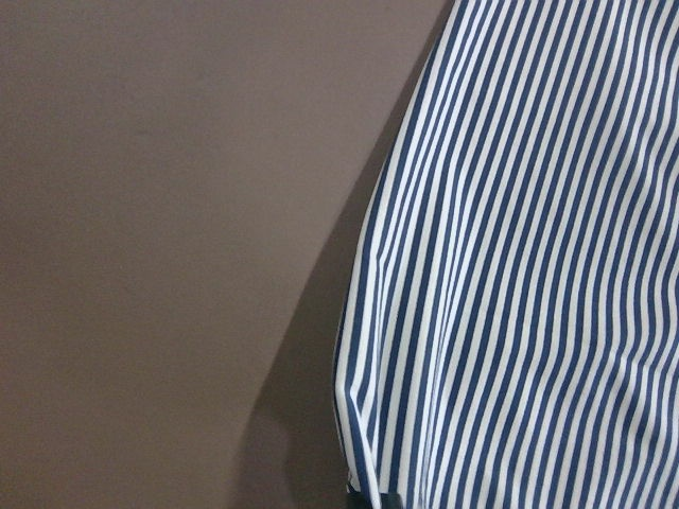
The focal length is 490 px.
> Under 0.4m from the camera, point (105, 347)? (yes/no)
yes
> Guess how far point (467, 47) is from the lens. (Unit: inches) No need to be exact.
I'd say 9in.
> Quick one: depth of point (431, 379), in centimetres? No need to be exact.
It's 20cm away.
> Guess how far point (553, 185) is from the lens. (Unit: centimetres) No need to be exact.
23cm from the camera.
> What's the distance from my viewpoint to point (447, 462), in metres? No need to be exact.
It's 0.20m away.
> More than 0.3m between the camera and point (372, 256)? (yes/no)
no
